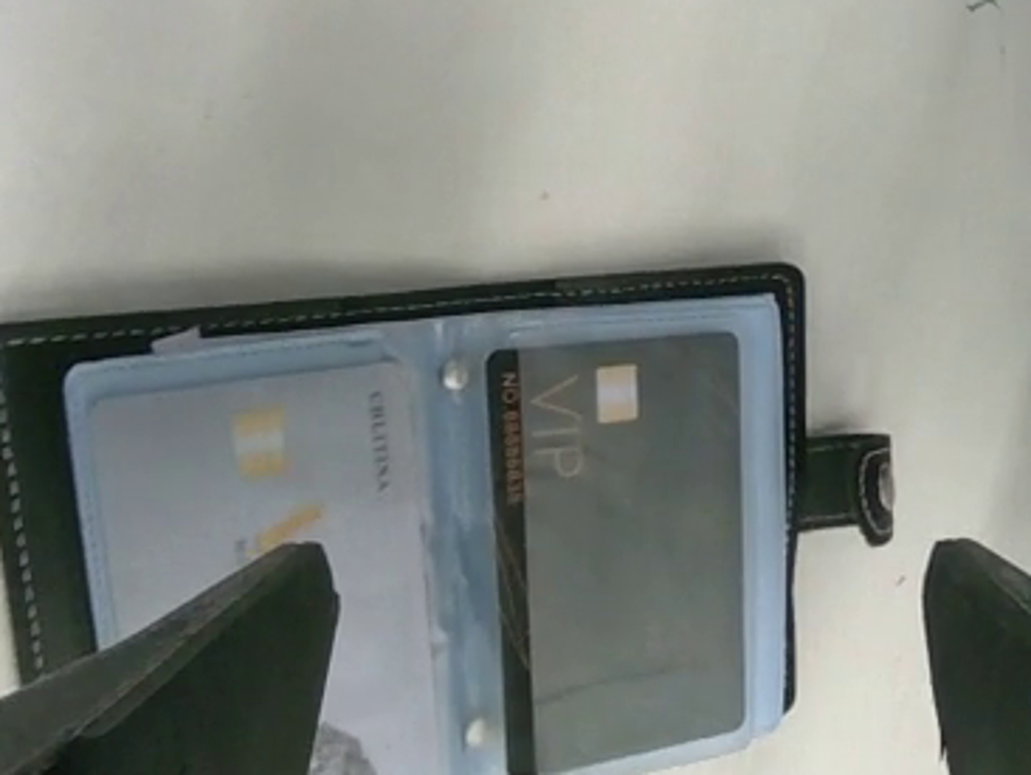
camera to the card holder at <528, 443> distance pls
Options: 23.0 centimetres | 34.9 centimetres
23.0 centimetres
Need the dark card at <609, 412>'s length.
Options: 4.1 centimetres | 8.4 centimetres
8.4 centimetres
